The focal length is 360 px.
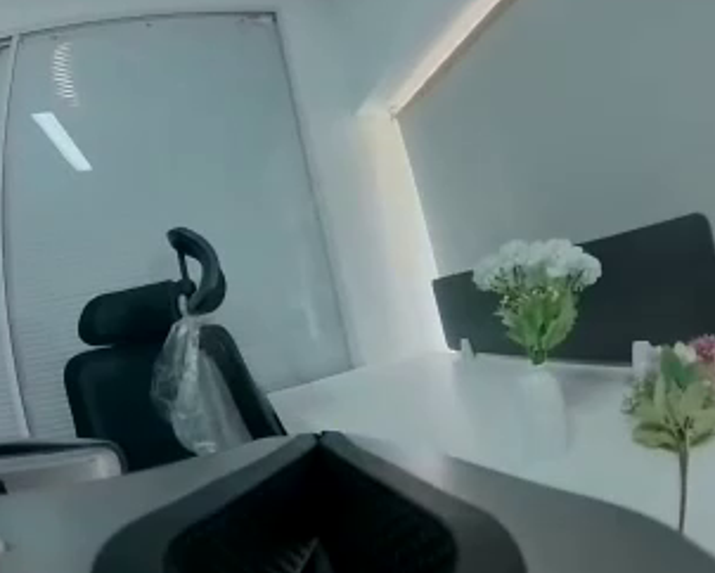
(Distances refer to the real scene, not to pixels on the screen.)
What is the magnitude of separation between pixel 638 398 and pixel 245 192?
122.6cm

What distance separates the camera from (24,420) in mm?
849

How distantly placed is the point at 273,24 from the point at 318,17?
21.6 centimetres

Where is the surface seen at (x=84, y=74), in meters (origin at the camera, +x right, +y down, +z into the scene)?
(-1.041, -0.803, 1.010)

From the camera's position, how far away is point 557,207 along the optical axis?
83.6 centimetres

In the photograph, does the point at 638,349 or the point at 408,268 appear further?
the point at 408,268

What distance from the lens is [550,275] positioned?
16.00 inches

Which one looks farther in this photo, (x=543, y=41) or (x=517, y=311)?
(x=543, y=41)

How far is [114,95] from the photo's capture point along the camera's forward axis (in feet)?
3.459

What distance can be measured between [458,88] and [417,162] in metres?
0.342

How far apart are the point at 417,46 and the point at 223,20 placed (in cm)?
89.1

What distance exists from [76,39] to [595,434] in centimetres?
196.1

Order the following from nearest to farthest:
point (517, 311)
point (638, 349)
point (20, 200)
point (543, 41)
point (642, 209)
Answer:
point (517, 311)
point (638, 349)
point (642, 209)
point (543, 41)
point (20, 200)

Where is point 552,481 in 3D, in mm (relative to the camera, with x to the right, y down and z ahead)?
(224, 224, 361)

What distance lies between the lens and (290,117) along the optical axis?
131.0 cm

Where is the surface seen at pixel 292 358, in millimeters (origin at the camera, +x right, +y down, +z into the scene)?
(-226, 255, 1232)

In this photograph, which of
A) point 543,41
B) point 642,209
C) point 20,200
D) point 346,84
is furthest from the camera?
point 346,84

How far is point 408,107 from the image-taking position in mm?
1309

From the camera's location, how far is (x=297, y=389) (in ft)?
3.697

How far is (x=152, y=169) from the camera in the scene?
109.6cm

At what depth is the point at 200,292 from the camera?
0.607 m

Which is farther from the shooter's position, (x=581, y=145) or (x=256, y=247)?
(x=256, y=247)

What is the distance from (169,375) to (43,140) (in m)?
1.057
